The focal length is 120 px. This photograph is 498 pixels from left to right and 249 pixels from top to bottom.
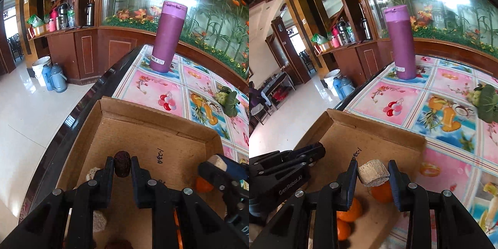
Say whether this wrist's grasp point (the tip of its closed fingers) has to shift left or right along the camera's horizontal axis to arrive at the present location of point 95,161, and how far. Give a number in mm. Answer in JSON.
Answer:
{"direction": "left", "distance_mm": 35}

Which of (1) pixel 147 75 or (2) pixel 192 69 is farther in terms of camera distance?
(2) pixel 192 69

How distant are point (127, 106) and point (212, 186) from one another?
0.160 m

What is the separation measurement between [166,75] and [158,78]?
1.42 inches

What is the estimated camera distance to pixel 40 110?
110.6 cm

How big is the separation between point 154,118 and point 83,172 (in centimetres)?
12.2

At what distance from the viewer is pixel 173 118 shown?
0.157 meters

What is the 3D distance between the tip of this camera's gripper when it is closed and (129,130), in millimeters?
56

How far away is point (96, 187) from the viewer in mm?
72

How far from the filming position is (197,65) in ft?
1.204

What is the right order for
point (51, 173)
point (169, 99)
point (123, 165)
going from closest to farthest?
1. point (123, 165)
2. point (51, 173)
3. point (169, 99)

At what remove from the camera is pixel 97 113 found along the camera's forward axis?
163mm

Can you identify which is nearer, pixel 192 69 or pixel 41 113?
pixel 192 69

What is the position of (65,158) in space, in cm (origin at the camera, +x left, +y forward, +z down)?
(8.1, 14.5, 4.6)

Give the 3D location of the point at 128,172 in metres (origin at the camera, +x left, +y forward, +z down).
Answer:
(-0.004, 0.113, 0.049)

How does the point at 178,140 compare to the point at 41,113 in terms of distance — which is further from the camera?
the point at 41,113

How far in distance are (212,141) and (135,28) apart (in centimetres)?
117.9

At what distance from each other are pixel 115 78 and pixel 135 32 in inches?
38.63

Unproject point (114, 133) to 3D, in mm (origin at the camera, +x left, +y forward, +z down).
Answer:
(14, 170, 13)

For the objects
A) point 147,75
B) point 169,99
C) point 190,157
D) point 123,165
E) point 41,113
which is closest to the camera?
point 123,165

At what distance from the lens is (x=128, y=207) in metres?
0.113

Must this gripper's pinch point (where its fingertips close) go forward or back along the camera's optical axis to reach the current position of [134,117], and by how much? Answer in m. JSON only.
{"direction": "forward", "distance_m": 0.045}

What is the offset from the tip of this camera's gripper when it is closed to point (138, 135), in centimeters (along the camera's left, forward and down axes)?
(-2.4, 4.4, -2.4)

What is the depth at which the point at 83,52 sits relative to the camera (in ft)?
3.452

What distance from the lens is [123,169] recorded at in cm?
11.0

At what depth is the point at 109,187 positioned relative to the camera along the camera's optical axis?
7.5 cm

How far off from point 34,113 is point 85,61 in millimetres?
849
